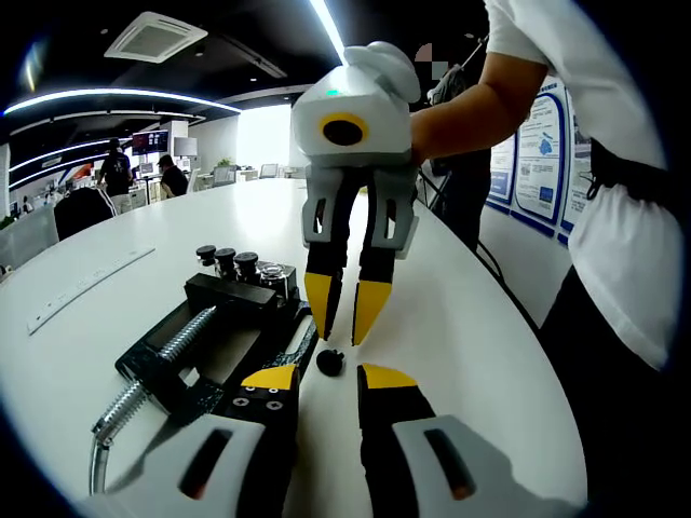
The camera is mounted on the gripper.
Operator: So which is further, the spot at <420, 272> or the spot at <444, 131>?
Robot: The spot at <420, 272>.
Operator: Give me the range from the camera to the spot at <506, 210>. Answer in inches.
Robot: 72.4 inches.
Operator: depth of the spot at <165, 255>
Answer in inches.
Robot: 11.6 inches.
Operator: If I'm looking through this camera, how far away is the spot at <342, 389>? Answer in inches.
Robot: 5.2 inches.
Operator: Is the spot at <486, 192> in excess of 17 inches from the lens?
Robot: Yes.
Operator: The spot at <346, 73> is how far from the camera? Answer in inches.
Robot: 4.0 inches.
